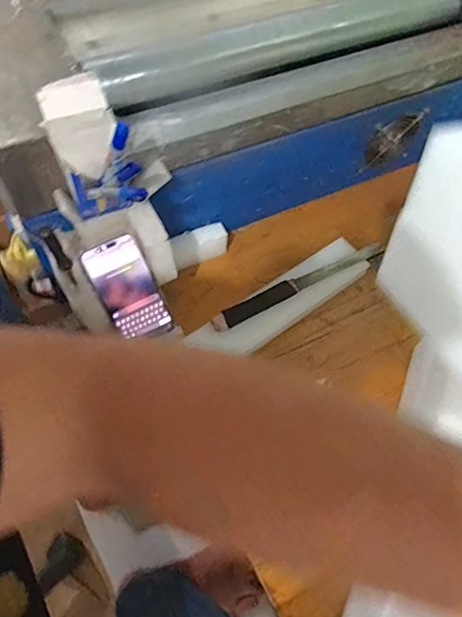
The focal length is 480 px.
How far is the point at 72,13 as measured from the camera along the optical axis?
0.70m

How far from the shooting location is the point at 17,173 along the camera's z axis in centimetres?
56.3

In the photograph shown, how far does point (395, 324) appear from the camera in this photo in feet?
2.53

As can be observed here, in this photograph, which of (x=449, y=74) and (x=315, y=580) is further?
(x=449, y=74)

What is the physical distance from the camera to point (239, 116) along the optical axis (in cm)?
62.9

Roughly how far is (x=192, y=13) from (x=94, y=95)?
0.28m

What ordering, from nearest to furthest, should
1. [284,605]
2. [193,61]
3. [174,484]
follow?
[174,484], [284,605], [193,61]

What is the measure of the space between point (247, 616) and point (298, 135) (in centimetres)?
73.2

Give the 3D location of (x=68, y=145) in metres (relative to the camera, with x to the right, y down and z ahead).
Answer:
(-0.183, -0.184, 0.530)

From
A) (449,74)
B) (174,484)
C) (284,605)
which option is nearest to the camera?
(174,484)

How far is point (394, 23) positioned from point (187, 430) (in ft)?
2.42

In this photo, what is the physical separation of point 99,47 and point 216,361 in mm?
558

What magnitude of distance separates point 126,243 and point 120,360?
0.42 m

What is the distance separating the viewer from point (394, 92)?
727 mm

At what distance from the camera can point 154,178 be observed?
609 mm

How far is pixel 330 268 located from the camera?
0.76 meters

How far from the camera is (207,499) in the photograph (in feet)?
0.70

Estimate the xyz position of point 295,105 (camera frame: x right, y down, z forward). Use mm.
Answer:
(90, -283, 652)

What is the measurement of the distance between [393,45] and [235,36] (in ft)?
0.81

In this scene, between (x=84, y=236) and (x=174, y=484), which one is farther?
(x=84, y=236)

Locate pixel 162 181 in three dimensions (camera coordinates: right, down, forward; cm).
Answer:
(-8.9, -16.4, 61.1)

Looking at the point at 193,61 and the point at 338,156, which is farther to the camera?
the point at 338,156

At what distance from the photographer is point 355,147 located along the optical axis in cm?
80.0
